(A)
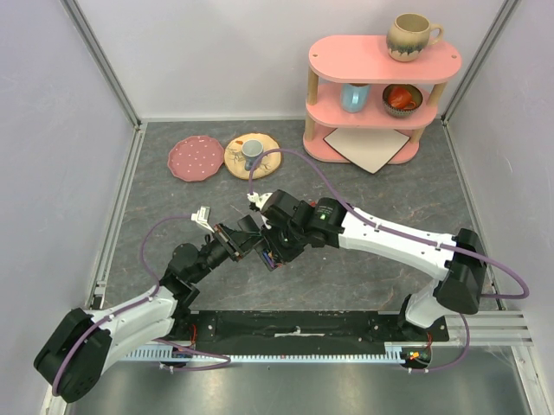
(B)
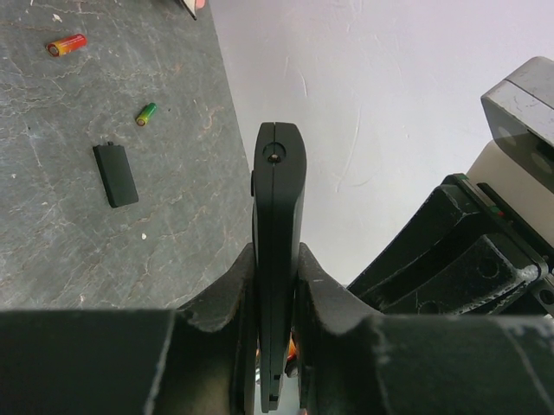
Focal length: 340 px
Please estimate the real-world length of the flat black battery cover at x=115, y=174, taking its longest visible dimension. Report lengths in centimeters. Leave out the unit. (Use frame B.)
5.7
